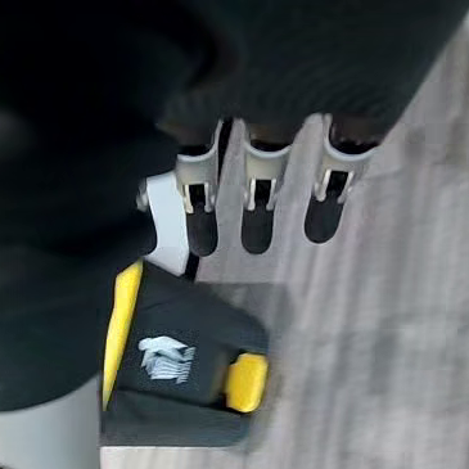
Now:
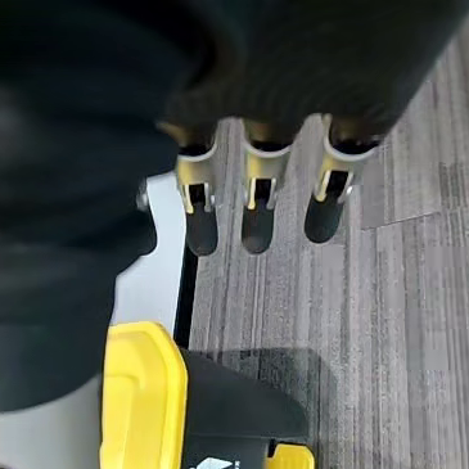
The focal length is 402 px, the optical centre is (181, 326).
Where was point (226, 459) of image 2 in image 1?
[182, 342]
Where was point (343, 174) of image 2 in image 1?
on the gripper
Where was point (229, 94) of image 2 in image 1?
on the gripper
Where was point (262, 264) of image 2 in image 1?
hidden
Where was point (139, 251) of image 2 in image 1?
on the gripper
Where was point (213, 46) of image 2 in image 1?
on the gripper
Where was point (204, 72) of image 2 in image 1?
on the gripper
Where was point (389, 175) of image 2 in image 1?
hidden
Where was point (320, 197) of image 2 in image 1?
on the gripper
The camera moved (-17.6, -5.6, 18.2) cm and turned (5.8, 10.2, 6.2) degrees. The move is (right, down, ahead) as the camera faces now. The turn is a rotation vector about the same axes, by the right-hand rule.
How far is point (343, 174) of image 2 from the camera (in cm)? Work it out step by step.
In image 1: it moves with the camera, so can't triangulate
Depth by eye ~ 14.6 cm
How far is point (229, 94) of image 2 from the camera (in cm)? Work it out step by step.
In image 1: it moves with the camera, so can't triangulate
Depth by eye ~ 7.7 cm
